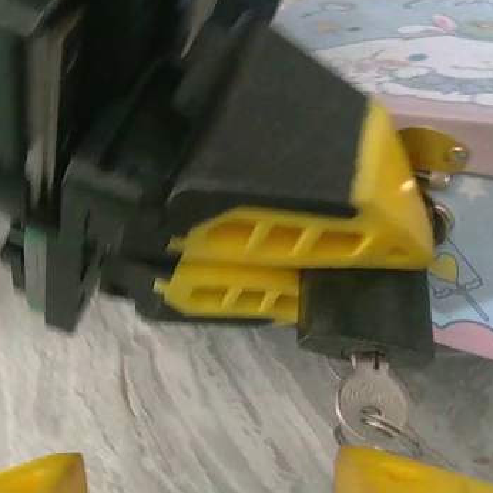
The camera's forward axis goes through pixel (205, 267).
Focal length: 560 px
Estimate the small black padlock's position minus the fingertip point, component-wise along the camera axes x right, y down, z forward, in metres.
[0.035, -0.025, 0.034]
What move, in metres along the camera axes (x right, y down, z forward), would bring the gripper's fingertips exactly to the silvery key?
[0.034, -0.007, 0.030]
